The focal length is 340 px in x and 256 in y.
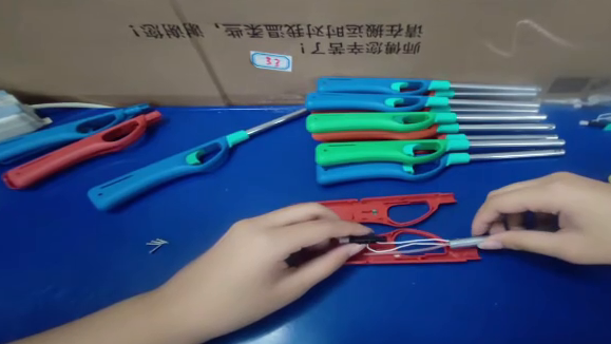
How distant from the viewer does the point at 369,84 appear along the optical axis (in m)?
0.38

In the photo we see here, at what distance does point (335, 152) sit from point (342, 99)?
8.4cm

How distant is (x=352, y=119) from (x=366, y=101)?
0.05 meters

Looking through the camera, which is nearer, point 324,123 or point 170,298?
point 170,298

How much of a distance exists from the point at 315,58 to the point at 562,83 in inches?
12.22

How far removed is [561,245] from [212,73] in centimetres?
40.4

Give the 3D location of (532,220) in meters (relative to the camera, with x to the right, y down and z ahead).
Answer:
(0.185, 0.054, 0.248)

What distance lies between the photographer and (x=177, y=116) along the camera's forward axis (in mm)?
454

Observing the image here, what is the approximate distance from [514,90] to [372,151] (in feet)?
0.76

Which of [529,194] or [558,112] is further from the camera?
[558,112]

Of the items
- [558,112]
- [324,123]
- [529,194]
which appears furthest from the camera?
[558,112]

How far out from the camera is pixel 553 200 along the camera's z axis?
188 millimetres

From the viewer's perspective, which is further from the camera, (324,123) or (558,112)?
(558,112)

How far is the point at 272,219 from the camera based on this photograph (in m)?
0.24

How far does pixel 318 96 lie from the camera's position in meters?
0.36

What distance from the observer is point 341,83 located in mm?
379

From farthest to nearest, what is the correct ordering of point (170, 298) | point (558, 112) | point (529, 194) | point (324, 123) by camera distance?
point (558, 112)
point (324, 123)
point (170, 298)
point (529, 194)

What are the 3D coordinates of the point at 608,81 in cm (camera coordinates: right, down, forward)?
(38.7, -15.3, 35.9)

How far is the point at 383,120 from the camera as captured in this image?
0.32 metres

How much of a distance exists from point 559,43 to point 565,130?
12.8 cm

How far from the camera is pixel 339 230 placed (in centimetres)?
24.5

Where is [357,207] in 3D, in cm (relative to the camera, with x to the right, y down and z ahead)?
(4.8, 4.3, 30.7)

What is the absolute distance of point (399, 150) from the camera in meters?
0.32
